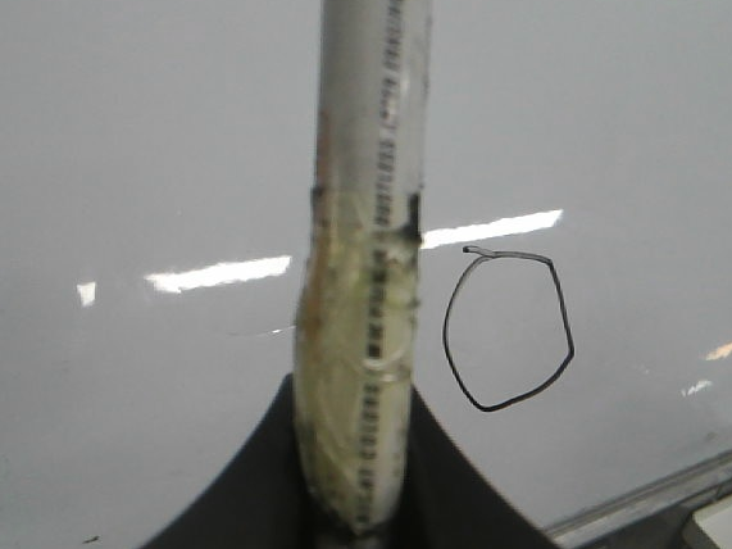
The estimated depth of the whiteboard at (131, 153) from the camera is 30 centimeters.
The depth of the white marker at (368, 218) is 7 centimeters.
Seen from the camera, the surface at (62, 50) lies at a depth of 28 centimeters.
The depth of the surface at (30, 515) is 28 centimeters.
The extra depth of the surface at (136, 417) over the surface at (354, 384) is 23 centimeters.
The distance between the lens and the surface at (136, 445) is 30 centimeters.
The camera is separated from the surface at (180, 180) by 31 centimeters.
